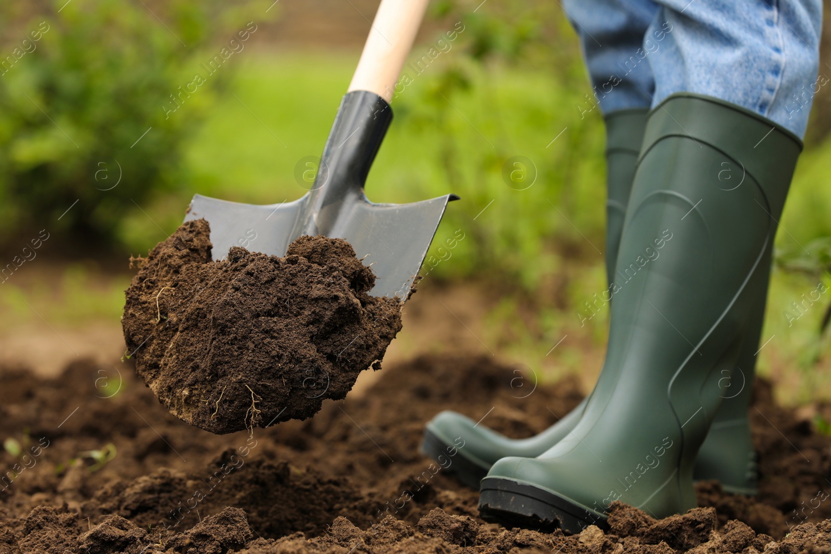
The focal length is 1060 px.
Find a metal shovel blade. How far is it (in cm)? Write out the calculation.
Position in the image: (336, 207)
Endpoints: (187, 215), (456, 198)
Size in pixels = √((456 - 187)² + (215 - 198)²) = 270 px
Real size ≈ 23.1 cm
Distance = focal length · real size / size in pixels = 1060 · 23.1 / 270 = 90.7 cm
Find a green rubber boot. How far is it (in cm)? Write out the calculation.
Position in the image: (662, 322)
Endpoints: (576, 531), (749, 113)
Size in pixels = √((749 - 576)² + (531 - 113)²) = 452 px
Real size ≈ 35.5 cm
Distance = focal length · real size / size in pixels = 1060 · 35.5 / 452 = 83.3 cm
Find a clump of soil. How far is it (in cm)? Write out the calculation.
Position in the image: (254, 329)
Endpoints: (124, 332), (399, 324)
Size in pixels = √((399 - 124)² + (332 - 324)²) = 275 px
Real size ≈ 20.4 cm
Distance = focal length · real size / size in pixels = 1060 · 20.4 / 275 = 78.6 cm
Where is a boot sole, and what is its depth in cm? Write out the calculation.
Position in the image: (532, 508)
Endpoints: (479, 497), (608, 527)
Size in pixels = √((608 - 479)² + (527 - 497)²) = 132 px
Real size ≈ 10.0 cm
Distance = focal length · real size / size in pixels = 1060 · 10.0 / 132 = 80.3 cm
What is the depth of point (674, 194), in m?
0.830
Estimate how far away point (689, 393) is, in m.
0.836
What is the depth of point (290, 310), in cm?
78.2
